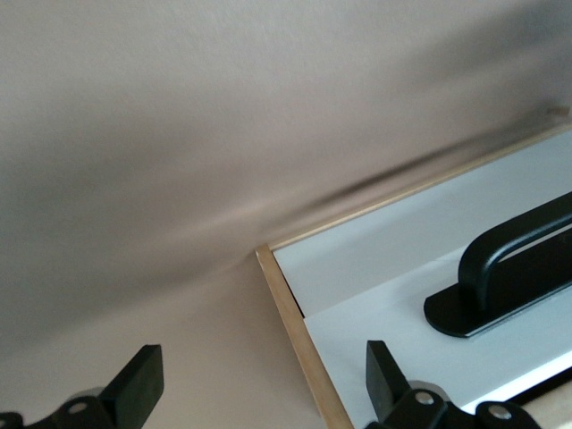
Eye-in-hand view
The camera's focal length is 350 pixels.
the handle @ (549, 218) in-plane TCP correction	14.6 cm to the right, 6.1 cm up
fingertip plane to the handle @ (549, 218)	2.0 cm
